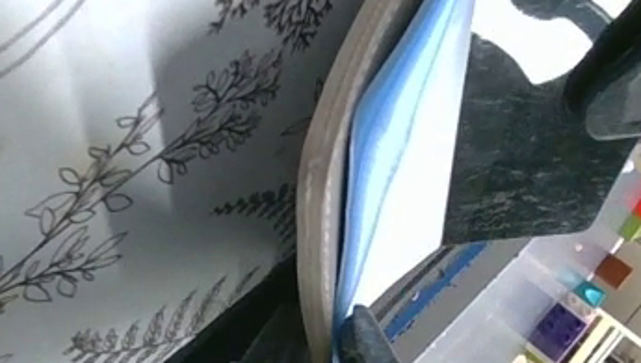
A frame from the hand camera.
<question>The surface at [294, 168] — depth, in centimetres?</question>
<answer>14 centimetres</answer>
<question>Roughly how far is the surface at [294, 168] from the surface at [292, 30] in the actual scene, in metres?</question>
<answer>0.03 metres</answer>
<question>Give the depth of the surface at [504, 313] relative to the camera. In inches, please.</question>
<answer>18 inches</answer>
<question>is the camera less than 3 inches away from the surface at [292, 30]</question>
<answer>nope</answer>
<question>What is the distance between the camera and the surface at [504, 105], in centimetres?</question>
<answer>16 centimetres</answer>
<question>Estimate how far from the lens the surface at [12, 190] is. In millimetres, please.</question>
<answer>87 millimetres</answer>
